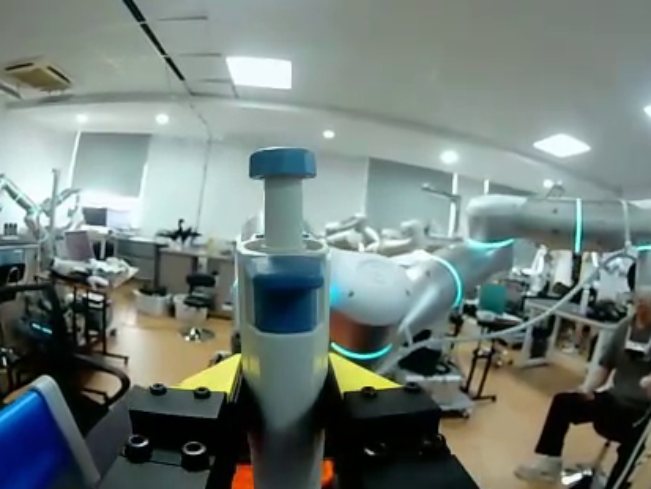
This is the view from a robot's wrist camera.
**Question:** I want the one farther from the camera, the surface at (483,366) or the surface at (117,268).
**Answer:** the surface at (483,366)

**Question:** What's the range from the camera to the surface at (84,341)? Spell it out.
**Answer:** two hundred two centimetres

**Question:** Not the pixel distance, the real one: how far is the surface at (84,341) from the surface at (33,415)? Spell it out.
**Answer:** two hundred fifty-seven centimetres

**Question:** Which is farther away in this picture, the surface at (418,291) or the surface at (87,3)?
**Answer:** the surface at (87,3)

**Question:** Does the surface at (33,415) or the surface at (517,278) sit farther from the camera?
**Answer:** the surface at (517,278)

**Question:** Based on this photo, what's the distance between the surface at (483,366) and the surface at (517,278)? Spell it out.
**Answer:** two hundred seventy-four centimetres

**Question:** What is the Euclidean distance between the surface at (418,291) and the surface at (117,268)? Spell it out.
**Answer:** two hundred four centimetres

